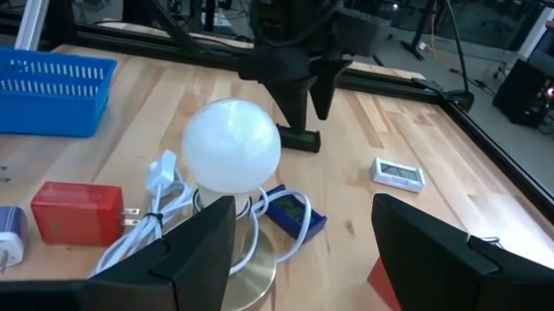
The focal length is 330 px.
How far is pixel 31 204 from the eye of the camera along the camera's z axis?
0.238 metres

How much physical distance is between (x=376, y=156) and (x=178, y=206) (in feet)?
0.958

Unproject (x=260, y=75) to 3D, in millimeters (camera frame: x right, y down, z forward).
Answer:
(-15, -74, 304)

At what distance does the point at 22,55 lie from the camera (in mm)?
419

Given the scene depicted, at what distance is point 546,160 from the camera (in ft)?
8.159

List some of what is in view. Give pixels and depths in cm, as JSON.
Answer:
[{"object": "red charger", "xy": [78, 213], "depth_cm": 24.6}]

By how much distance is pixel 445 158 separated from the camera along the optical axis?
0.499 meters

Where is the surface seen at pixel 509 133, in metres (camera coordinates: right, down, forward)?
(1.970, -0.184, 2.755)

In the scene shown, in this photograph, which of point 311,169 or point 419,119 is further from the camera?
point 419,119

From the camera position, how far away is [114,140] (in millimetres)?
386

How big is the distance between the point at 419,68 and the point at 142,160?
3582 mm

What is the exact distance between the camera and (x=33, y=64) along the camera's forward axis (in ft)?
1.387

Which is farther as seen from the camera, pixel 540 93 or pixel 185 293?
pixel 540 93

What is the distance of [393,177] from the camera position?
0.406m

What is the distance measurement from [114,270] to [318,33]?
1.020ft

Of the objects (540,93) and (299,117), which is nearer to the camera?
(299,117)

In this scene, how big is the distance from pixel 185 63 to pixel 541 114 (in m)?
3.479

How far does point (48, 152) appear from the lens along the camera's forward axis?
13.75 inches
